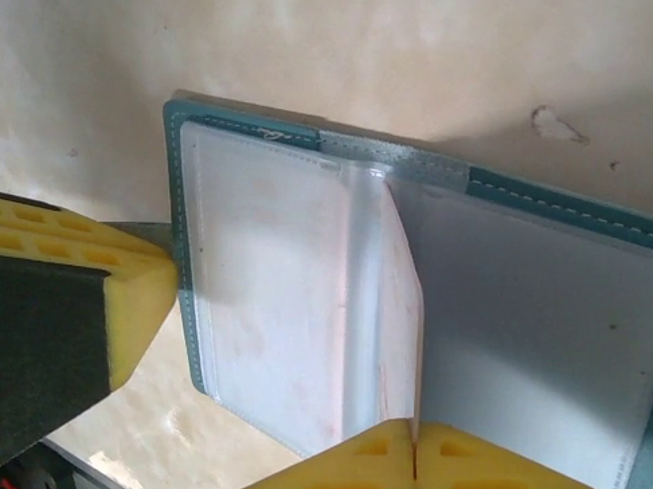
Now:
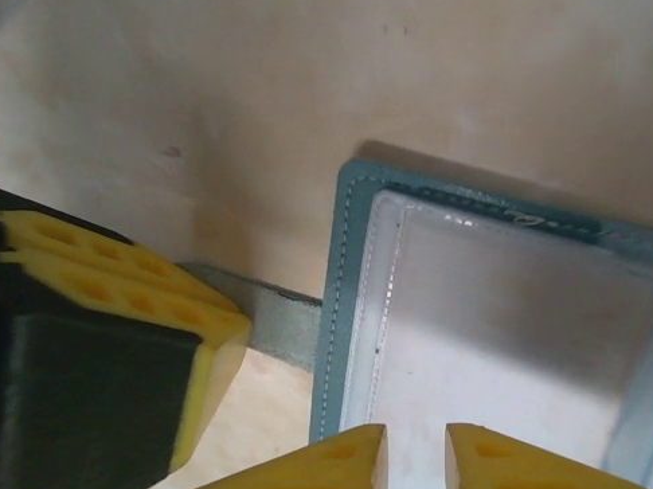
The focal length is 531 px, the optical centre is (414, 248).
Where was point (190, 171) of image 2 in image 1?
[85, 165]
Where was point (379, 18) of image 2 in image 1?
[150, 22]
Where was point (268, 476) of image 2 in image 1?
on the gripper
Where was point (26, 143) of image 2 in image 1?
out of view
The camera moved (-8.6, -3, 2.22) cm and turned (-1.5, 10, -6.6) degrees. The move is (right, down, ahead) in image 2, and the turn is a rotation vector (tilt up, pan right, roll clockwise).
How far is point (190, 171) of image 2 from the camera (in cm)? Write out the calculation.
Same point in image 1: (85, 165)
Lens distortion: small
Without the rotation = (85, 165) rotated by (1.5, -10, 6.6) degrees = (-48, 90)
Disparity in x = -48 - 190 = -238 px
Pixels from centre = -48 - 414 = -462 px
Depth = (focal length * move right - pixels from centre * move ahead) / disparity = (531 * (-8.6) - (-462) * 2.22) / (-238) = (-4566.6 - (-1025.64)) / (-238) = -3540.96 / (-238) = 14.9 cm
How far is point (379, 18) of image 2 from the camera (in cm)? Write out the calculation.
Same point in image 1: (150, 22)
Lens distortion: small
Without the rotation = (150, 22) rotated by (1.5, -10, 6.6) degrees = (51, -59)
Disparity in x = 51 - 379 = -328 px
Pixels from centre = 51 - 414 = -363 px
Depth = (focal length * move right - pixels from centre * move ahead) / disparity = (531 * (-8.6) - (-363) * 2.22) / (-328) = (-4566.6 - (-805.86)) / (-328) = -3760.74 / (-328) = 11.5 cm
